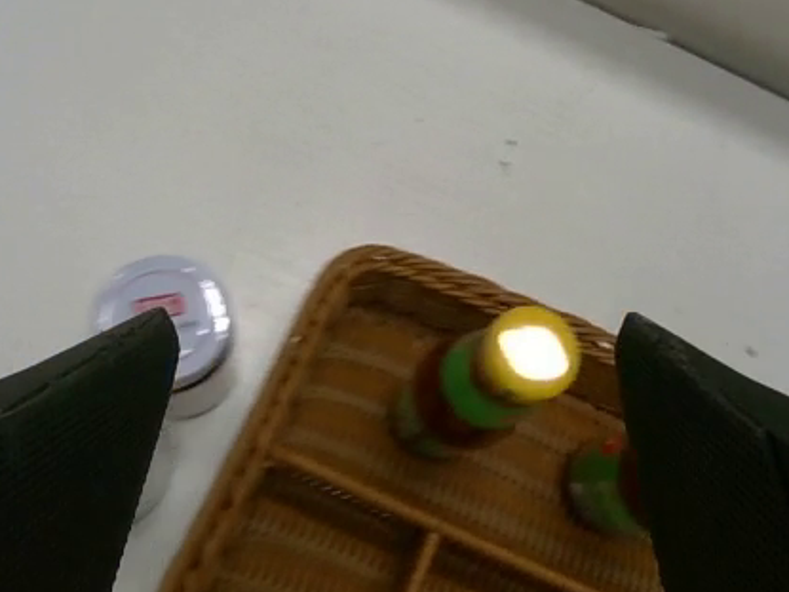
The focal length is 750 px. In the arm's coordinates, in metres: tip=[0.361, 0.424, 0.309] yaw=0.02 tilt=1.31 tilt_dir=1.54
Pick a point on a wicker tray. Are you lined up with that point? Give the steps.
Wicker tray: at (291, 341)
Spot straight below the gripper: (328, 472)
Gap right in the picture ≈ -0.022 m
Gap up in the picture ≈ 0.064 m
Picture right, in the arm's axes = (cos(yaw), sin(yaw)) = (cos(0.02), sin(0.02)) = (1.000, 0.020)
Picture up, in the arm's axes = (-sin(yaw), cos(yaw)) = (-0.020, 1.000)
Move = gap right × picture right + gap up × picture up = -0.022 × (1.000, 0.020) + 0.064 × (-0.020, 1.000) = (-0.023, 0.064) m
Target = tip + move = (0.361, 0.424) + (-0.023, 0.064) = (0.338, 0.488) m
Length of the move = √((-0.023)² + 0.064²) = 0.068 m
Lined up (within 0.02 m)? 0.068 ≥ 0.02, so no
